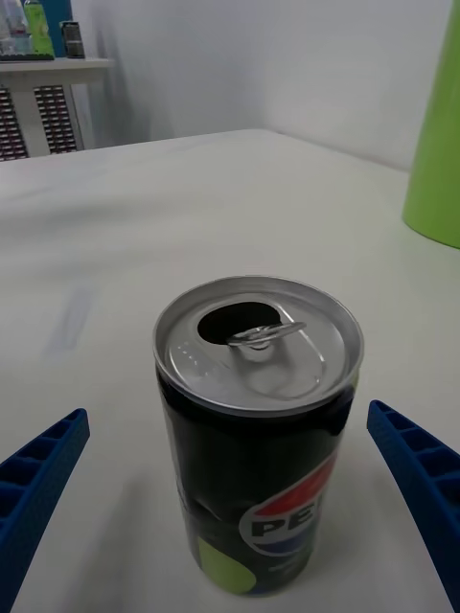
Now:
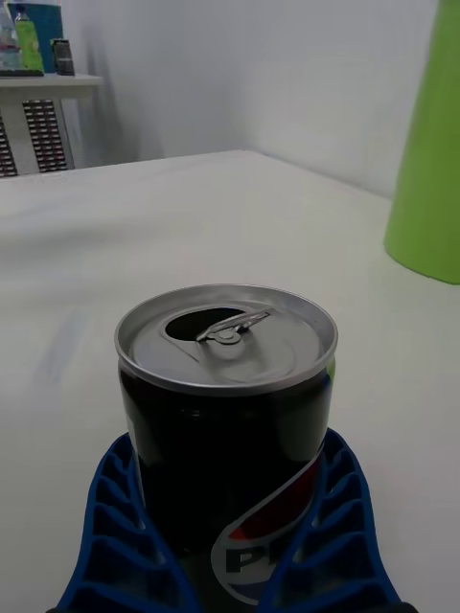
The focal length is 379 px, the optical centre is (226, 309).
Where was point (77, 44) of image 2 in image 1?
[87, 27]
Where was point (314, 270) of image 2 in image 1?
[331, 241]
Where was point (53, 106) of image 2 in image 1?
[63, 92]
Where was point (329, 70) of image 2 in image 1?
[344, 39]
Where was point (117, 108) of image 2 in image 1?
[127, 91]
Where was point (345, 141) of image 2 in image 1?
[361, 114]
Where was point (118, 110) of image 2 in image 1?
[128, 93]
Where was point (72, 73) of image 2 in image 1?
[82, 56]
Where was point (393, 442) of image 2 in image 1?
[412, 400]
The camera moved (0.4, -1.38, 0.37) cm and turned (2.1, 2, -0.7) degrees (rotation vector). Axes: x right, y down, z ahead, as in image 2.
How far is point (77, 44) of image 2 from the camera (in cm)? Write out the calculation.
Match in image 1: (87, 27)
Lens distortion: too large to triangulate
Depth by eye ≈ 186.3 cm
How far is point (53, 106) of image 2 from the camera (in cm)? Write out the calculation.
Match in image 1: (63, 92)
Lens distortion: small
Without the rotation = (63, 92) rotated by (-2.1, -2, 0.7) degrees = (53, 105)
Parallax in y = 105 − 106 = -1 px, too small to triangulate
Depth by eye ≈ 263.4 cm
